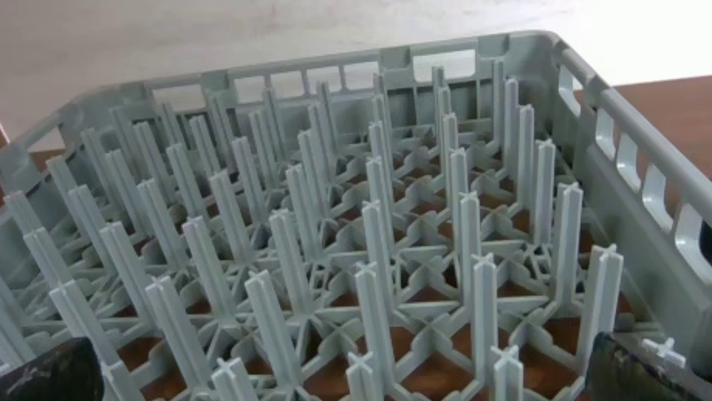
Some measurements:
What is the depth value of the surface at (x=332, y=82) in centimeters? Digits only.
51.7
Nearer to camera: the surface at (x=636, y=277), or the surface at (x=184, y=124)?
surface at (x=636, y=277)
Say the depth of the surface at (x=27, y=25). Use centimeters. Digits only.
59.6
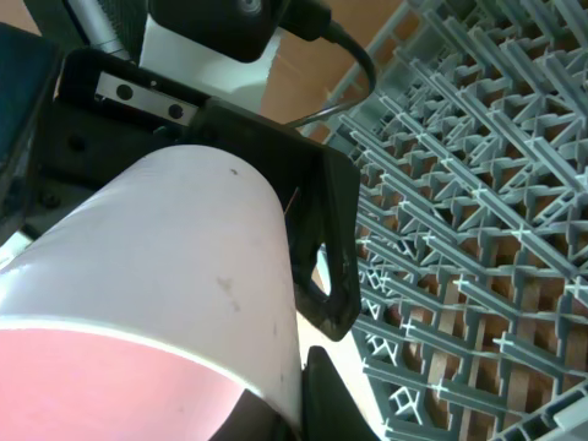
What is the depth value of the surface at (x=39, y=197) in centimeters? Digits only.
15.1
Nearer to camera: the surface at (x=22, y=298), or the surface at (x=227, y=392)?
surface at (x=22, y=298)
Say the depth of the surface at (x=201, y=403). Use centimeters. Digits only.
10.4
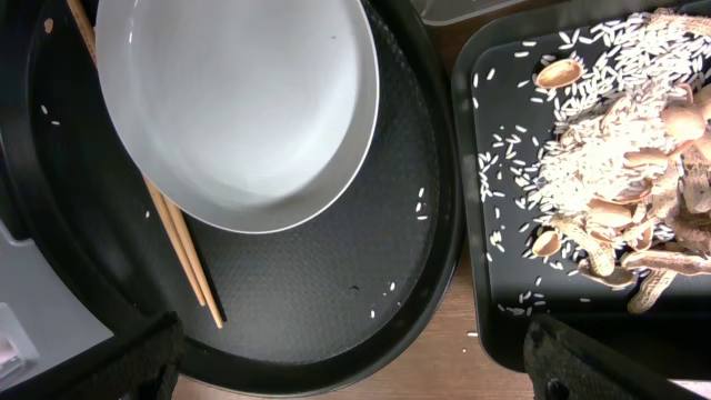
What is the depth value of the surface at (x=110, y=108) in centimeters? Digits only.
24.0
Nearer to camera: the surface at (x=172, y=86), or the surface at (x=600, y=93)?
surface at (x=600, y=93)
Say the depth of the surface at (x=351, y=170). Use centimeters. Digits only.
21.3
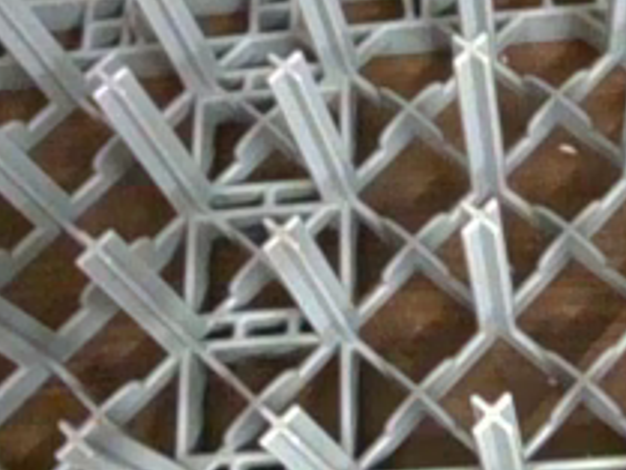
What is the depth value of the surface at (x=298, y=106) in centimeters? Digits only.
31.0
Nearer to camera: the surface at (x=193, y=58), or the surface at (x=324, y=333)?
surface at (x=324, y=333)
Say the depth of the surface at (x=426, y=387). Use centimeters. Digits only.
31.3
